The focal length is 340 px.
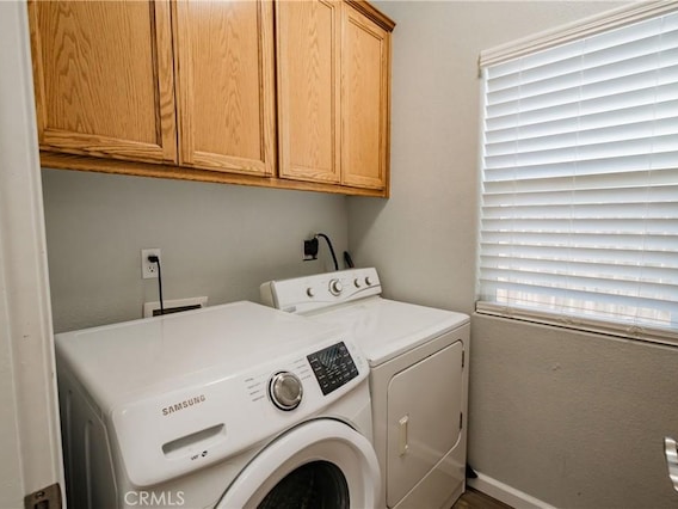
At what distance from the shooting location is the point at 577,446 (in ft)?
4.61

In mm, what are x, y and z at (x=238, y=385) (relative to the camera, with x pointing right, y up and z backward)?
(-224, -290, -744)

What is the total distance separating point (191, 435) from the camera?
656 mm

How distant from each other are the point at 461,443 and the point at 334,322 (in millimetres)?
848

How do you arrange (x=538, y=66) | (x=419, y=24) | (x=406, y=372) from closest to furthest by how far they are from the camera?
(x=406, y=372) → (x=538, y=66) → (x=419, y=24)

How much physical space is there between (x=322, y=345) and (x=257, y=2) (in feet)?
4.05

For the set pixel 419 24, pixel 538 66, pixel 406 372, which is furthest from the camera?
pixel 419 24

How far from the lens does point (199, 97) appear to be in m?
1.10

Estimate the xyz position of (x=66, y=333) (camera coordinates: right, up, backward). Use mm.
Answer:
(-833, -242, -1018)

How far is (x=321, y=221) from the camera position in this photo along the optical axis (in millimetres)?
2032

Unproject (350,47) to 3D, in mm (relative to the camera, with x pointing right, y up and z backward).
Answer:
(54, 1001, -1622)

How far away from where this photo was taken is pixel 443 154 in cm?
171

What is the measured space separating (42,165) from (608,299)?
6.27 feet

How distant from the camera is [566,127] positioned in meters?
1.38

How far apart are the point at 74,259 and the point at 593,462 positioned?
2.14m

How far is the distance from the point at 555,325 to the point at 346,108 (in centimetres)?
136

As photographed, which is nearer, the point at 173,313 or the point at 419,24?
the point at 173,313

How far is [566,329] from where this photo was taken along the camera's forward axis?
1416mm

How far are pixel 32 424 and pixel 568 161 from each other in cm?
174

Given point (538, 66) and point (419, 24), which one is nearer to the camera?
point (538, 66)

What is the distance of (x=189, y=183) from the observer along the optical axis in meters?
1.45

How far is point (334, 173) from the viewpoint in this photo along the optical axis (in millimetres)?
1591

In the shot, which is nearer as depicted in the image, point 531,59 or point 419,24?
point 531,59
